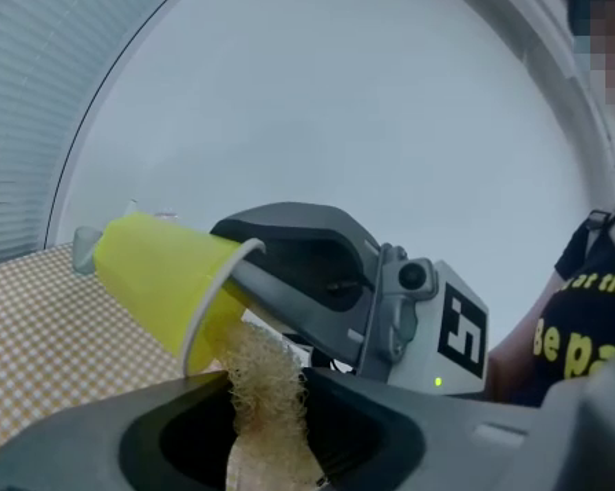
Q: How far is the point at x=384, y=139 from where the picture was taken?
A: 65.3 centimeters
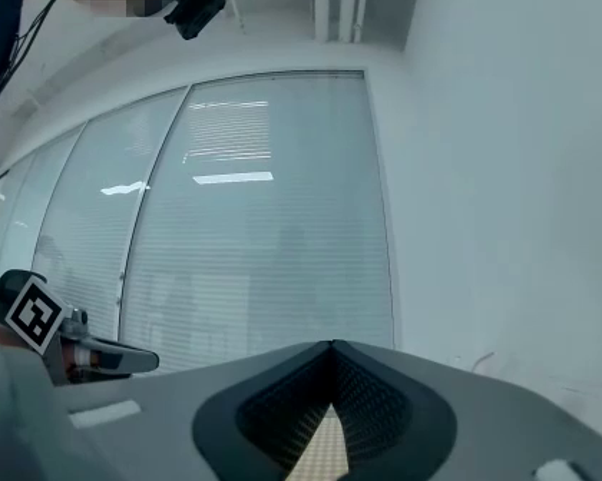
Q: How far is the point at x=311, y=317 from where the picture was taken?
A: 69.8 centimeters
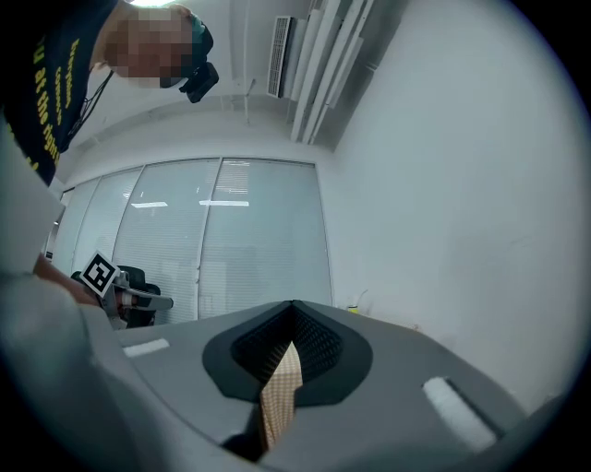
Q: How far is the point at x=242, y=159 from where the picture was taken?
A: 134.0 centimeters
